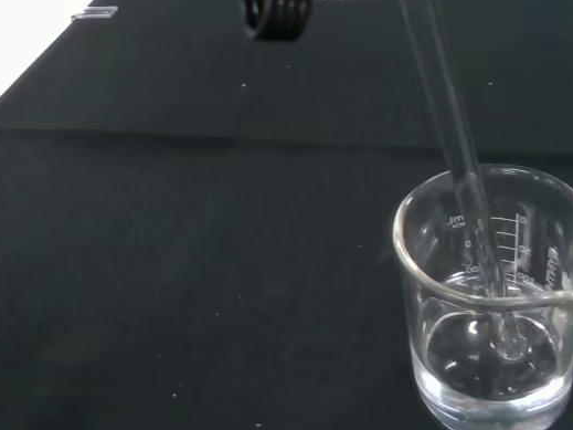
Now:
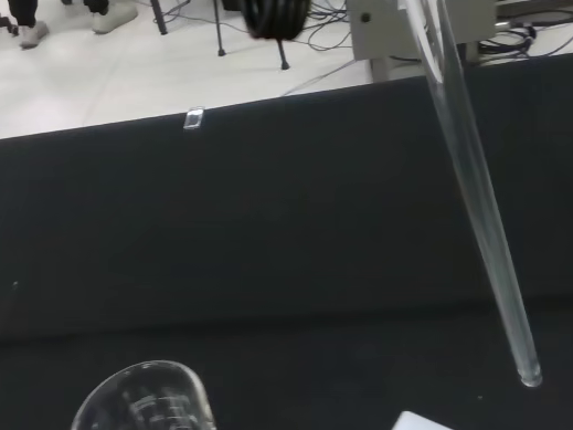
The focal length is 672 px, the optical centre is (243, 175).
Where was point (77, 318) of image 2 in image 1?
[320, 129]
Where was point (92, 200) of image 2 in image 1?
[328, 7]
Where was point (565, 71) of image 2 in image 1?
out of view
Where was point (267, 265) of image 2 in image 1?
[572, 98]
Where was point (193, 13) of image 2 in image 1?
out of view
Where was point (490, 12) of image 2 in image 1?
out of view
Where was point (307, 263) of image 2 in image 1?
out of view
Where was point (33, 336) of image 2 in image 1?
[269, 141]
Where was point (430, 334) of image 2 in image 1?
out of view
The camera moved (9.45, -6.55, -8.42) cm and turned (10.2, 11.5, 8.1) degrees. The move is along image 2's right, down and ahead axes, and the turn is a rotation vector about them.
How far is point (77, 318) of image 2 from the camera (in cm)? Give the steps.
In image 1: (320, 129)
Lens distortion: small
Without the rotation = (320, 129) rotated by (-10.2, -11.5, -8.1) degrees = (186, 248)
Parallax in x = 186 - 77 = 109 px
Pixels from centre = 186 - 243 = -57 px
Depth = (focal length × move right - pixels from centre × move ahead) / parallax = (672 × 9.45 - (-57) × (-8.42)) / 109 = (6350.4 - 479.94) / 109 = 5870.46 / 109 = 53.9 cm
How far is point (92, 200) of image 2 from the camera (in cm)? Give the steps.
In image 1: (328, 7)
Lens distortion: small
Without the rotation = (328, 7) rotated by (-10.2, -11.5, -8.1) degrees = (177, 130)
Parallax in x = 177 - 92 = 85 px
Pixels from centre = 177 - 243 = -66 px
Depth = (focal length × move right - pixels from centre × move ahead) / parallax = (672 × 9.45 - (-66) × (-8.42)) / 85 = (6350.4 - 555.72) / 85 = 5794.68 / 85 = 68.2 cm
